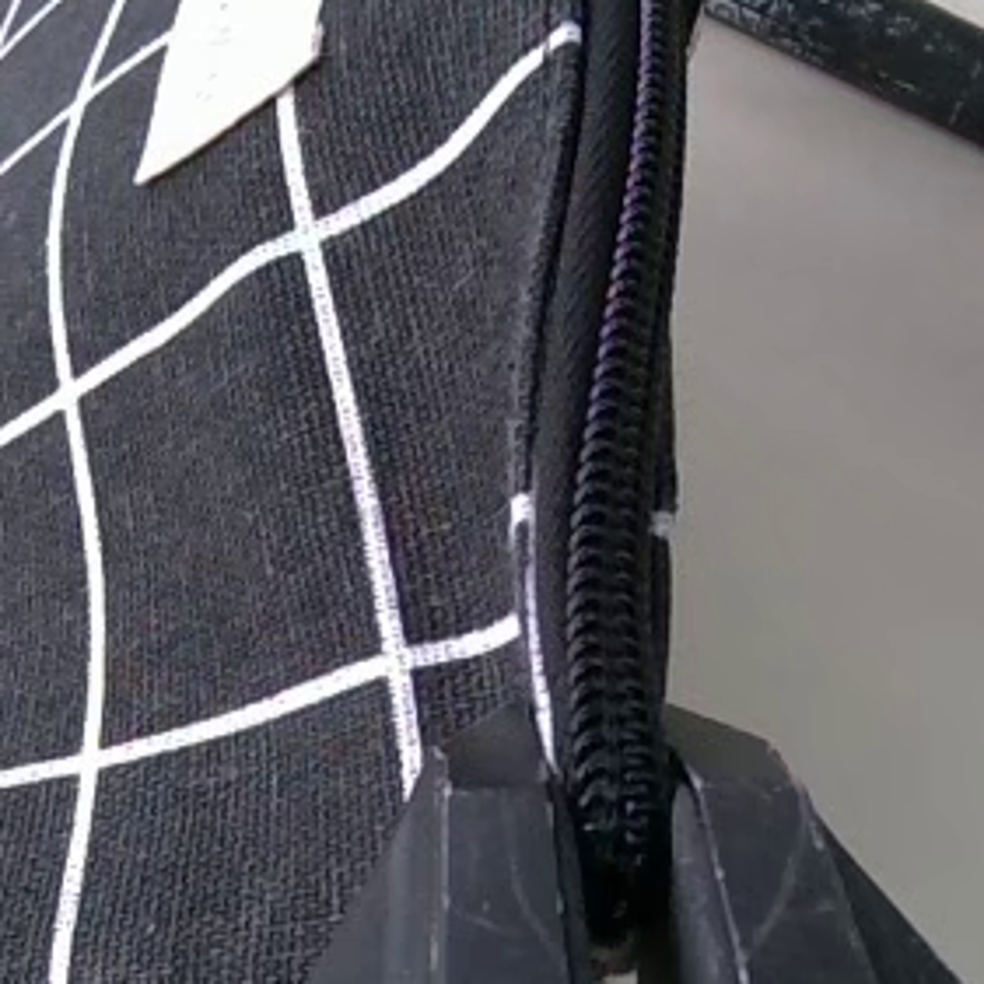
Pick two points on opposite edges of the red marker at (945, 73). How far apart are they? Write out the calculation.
Actual size: about 1.8 cm
Edges: (925, 115), (970, 25)
Size in the image = sqrt((970 - 925)^2 + (115 - 25)^2) = 101 px
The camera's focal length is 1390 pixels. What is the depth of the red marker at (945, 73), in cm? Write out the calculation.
Distance from the camera = focal length * actual size / size in the image = 1390 * 1.8 / 101 = 24.8 cm
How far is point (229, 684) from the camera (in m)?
0.128
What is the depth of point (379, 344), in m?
0.127
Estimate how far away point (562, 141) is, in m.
0.115
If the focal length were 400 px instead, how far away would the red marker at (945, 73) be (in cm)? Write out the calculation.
Distance from the camera = focal length * actual size / size in the image = 400 * 1.8 / 101 = 7.1 cm
